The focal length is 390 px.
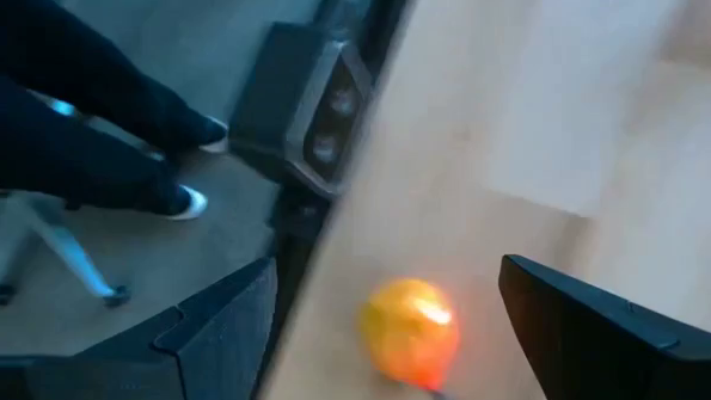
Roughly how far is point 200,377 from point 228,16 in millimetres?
1136

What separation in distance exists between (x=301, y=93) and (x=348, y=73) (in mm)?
26

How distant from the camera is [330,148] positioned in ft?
0.42

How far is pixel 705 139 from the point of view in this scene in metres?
0.13

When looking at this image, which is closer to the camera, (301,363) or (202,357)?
(202,357)

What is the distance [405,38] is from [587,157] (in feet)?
0.28

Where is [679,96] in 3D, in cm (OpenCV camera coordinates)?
(11.8, -3.8, 13.9)

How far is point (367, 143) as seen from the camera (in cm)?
15.5

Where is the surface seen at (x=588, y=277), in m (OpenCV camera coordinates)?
(0.079, 0.026, 0.130)

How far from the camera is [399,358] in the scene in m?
0.12

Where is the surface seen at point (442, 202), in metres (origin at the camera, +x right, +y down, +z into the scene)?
(0.033, 0.001, 0.144)

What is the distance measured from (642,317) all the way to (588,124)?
96 millimetres

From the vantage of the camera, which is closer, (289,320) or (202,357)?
(202,357)

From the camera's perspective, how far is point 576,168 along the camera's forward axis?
0.14 metres

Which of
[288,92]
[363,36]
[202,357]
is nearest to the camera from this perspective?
[202,357]

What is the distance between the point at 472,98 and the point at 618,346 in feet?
0.36

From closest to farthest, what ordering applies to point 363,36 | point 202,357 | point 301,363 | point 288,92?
1. point 202,357
2. point 288,92
3. point 301,363
4. point 363,36

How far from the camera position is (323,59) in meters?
0.11

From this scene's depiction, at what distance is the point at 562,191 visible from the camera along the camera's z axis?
13.8cm

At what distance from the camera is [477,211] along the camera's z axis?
14.1 cm

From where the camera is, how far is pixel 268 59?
0.11m

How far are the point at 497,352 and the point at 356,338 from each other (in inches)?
1.91
